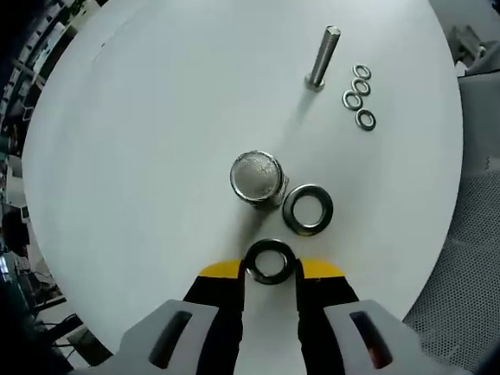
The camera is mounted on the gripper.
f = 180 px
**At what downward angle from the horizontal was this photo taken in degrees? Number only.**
83

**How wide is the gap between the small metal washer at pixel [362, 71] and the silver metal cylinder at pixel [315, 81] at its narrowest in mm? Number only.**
38

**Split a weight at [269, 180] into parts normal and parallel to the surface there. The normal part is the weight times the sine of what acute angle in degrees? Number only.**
88

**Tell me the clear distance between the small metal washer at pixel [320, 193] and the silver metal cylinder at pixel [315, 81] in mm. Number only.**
76

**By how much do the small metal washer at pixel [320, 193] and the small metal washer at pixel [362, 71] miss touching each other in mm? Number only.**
108

